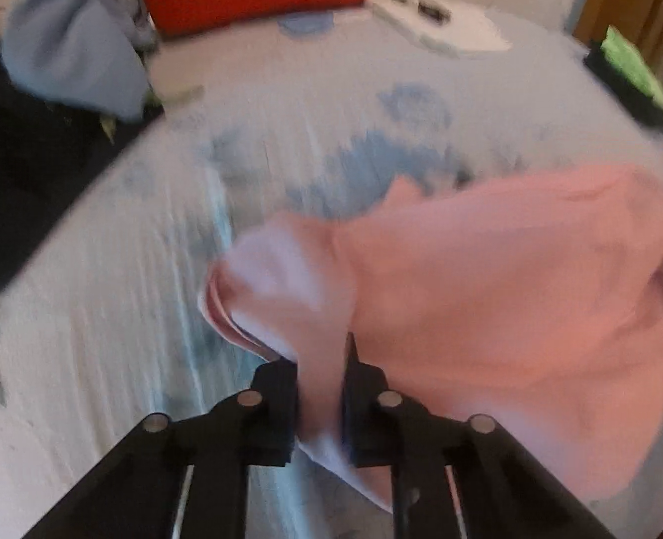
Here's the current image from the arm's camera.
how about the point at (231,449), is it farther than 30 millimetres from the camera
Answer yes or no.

yes

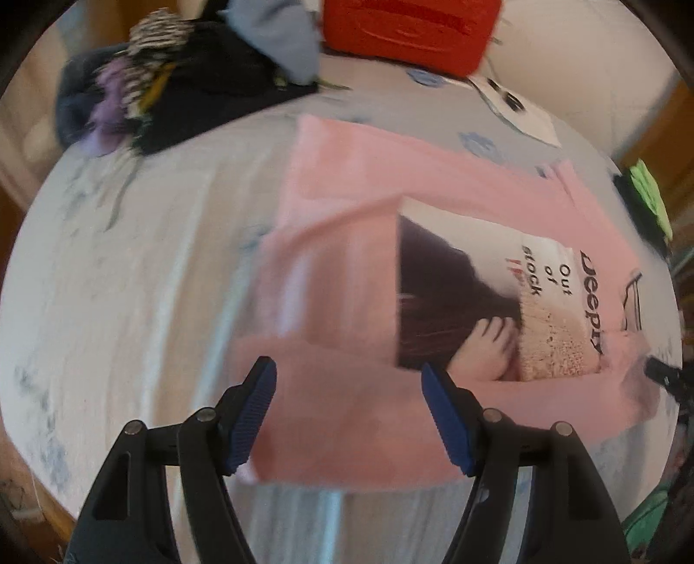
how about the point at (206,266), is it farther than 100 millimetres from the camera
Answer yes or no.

yes

